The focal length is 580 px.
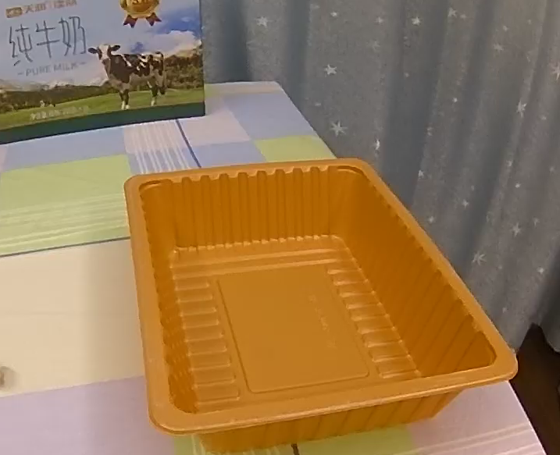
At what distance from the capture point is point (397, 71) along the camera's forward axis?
1.032 m

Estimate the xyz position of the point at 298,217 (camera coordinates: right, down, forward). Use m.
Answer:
(0.017, -0.009, 0.526)

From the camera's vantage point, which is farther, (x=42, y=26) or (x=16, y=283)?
(x=42, y=26)

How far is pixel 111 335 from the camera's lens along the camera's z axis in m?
0.412

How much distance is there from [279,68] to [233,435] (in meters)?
0.758

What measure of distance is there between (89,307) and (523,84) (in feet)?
3.307

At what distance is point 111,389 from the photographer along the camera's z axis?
368 millimetres

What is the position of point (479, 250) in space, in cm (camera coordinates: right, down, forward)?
(47.1, 3.5, 132.1)

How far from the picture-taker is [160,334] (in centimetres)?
32.6

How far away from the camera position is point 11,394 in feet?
1.164

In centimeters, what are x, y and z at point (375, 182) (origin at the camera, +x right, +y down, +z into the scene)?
(8.2, -4.1, 49.9)

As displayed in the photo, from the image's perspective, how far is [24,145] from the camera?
0.687 metres

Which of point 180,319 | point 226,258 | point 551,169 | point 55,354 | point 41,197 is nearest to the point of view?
point 55,354

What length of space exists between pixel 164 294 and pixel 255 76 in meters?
0.631

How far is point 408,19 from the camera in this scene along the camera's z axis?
1017 mm

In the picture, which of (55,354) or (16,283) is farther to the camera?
(16,283)

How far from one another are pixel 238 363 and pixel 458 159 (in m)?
0.982

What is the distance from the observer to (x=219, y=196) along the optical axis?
1.640 feet

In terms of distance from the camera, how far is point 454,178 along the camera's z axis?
127.2 centimetres

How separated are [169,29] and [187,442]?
52.7cm

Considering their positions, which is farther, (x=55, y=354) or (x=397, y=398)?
(x=55, y=354)

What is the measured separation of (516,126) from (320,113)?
0.436 meters

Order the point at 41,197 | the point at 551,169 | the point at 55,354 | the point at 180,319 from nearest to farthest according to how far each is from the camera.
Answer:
the point at 55,354
the point at 180,319
the point at 41,197
the point at 551,169
